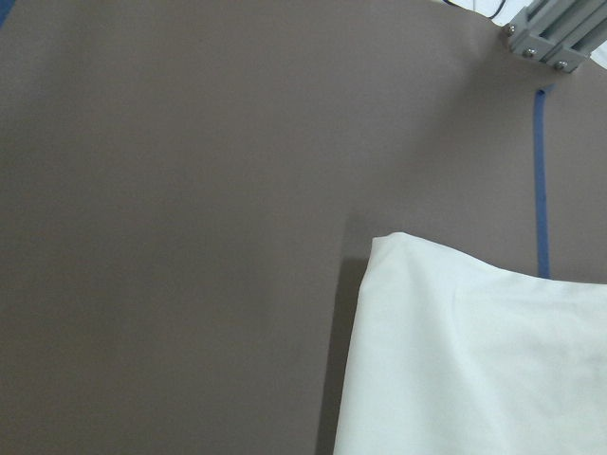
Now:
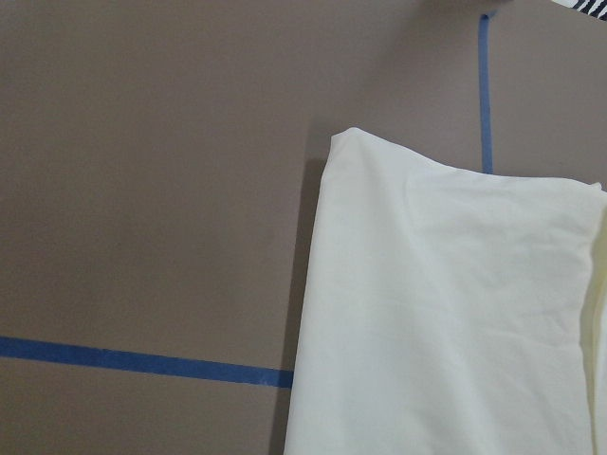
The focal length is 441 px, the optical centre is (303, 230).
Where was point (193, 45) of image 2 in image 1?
[223, 127]
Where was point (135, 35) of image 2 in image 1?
[161, 115]
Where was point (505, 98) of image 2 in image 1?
[562, 185]
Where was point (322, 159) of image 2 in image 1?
[361, 259]
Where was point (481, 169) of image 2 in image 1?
[536, 269]
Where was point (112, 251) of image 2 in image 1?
[118, 372]
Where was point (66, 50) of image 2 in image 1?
[85, 133]
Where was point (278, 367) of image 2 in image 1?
out of view
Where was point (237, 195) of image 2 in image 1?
[263, 303]
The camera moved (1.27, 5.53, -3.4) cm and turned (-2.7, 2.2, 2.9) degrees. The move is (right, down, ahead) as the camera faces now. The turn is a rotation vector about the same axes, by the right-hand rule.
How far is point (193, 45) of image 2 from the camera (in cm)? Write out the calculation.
Match in image 1: (223, 127)
Lens distortion: small
Corrected for the turn = (223, 127) rotated by (2.7, -2.2, -2.9) degrees = (199, 109)
Shift in y = 109 - 45 = 64 px
Pixels from centre = 109 - 230 = -121 px
Depth = (focal length * move down - pixels from centre * move ahead) / shift = (441 * 5.53 - (-121) * (-3.4)) / 64 = (2438.73 - 411.4) / 64 = 2027.33 / 64 = 31.7 cm
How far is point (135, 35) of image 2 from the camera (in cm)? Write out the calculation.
Match in image 1: (161, 115)
Lens distortion: small
Corrected for the turn = (161, 115) rotated by (2.7, -2.2, -2.9) degrees = (134, 99)
Shift in y = 99 - 35 = 64 px
Pixels from centre = 99 - 230 = -131 px
Depth = (focal length * move down - pixels from centre * move ahead) / shift = (441 * 5.53 - (-131) * (-3.4)) / 64 = (2438.73 - 445.4) / 64 = 1993.33 / 64 = 31.1 cm
